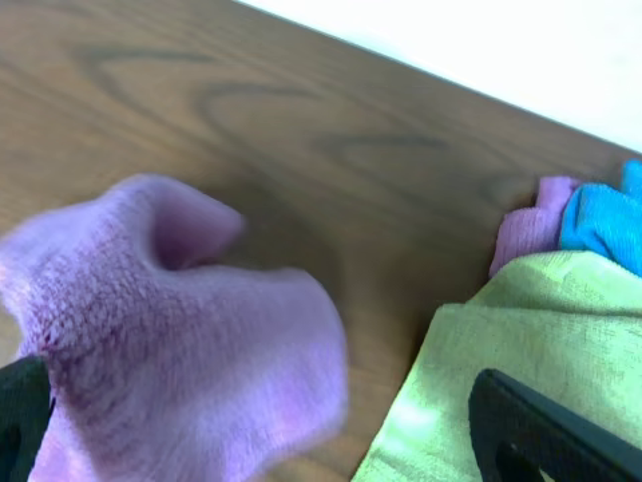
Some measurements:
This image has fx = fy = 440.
Q: Would it be wrong to say the part of the green cloth at column 566, row 323 is in the left half of the picture? Format: JSON
A: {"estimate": "yes"}
Q: Would tapping the purple cloth at column 527, row 234 from the left move it closer to the middle of the image? Format: JSON
A: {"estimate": "no"}
Q: If x were measured rightward from the left edge, which of the green cloth at column 566, row 323 and the image centre would have the higher x, the object or the centre? Format: JSON
A: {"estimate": "the object"}
